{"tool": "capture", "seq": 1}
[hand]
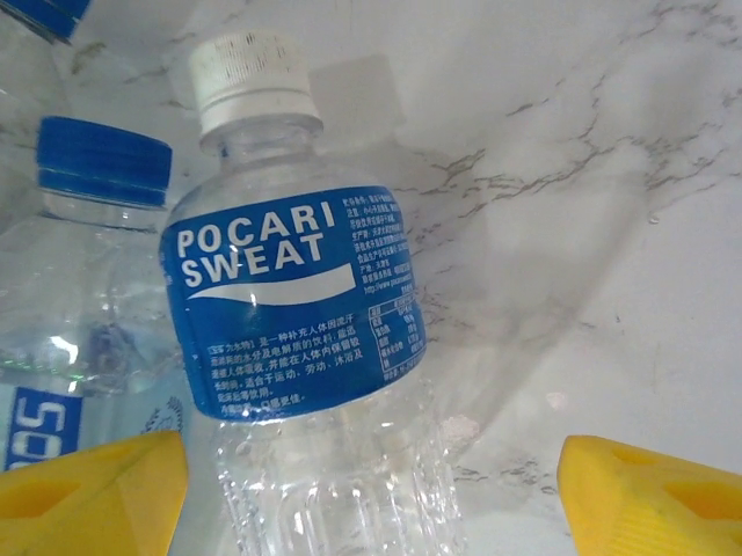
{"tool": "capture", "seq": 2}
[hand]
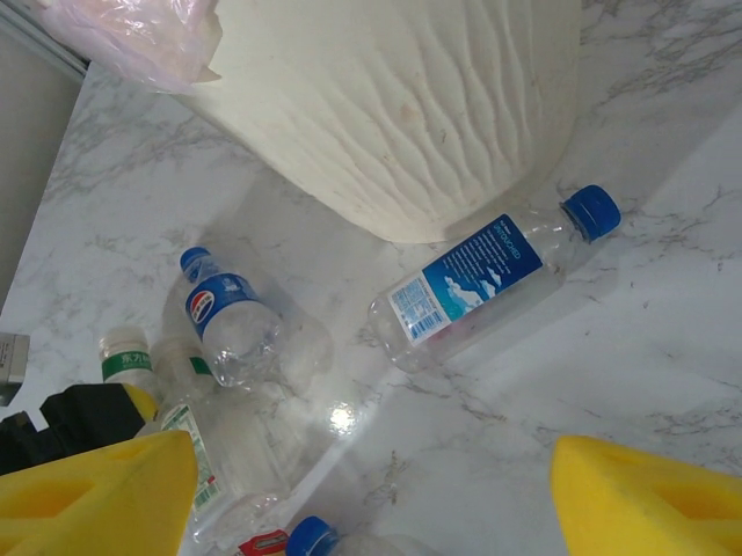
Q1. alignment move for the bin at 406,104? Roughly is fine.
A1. right 1 centimetre, up 6 centimetres

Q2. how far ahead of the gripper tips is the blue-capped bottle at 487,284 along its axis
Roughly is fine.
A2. approximately 17 centimetres

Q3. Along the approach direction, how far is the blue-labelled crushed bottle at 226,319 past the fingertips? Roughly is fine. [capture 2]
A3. approximately 23 centimetres

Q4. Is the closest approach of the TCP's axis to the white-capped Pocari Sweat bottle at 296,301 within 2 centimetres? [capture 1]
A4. no

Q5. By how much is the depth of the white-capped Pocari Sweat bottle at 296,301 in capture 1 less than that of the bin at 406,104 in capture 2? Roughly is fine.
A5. 10 centimetres

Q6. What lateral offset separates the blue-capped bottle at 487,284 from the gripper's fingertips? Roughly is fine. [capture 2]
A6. right 7 centimetres

